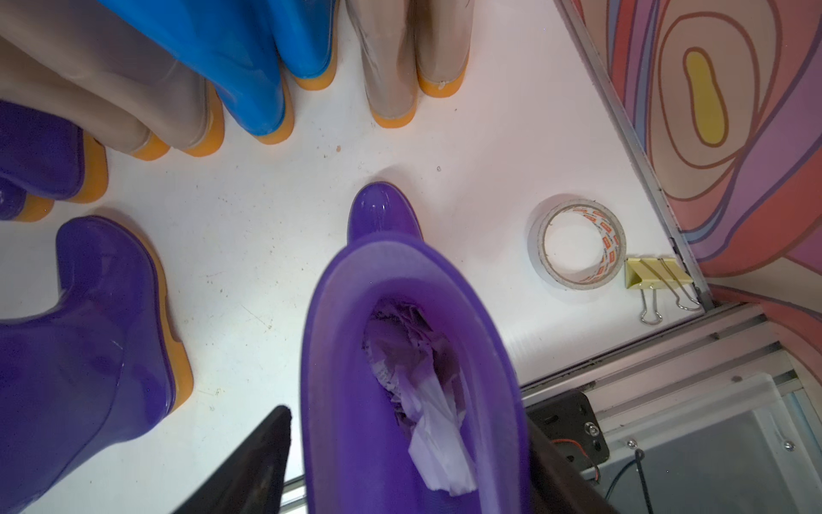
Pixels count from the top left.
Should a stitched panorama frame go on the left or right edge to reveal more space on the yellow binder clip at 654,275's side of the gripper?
Right

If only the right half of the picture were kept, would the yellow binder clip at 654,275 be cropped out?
No

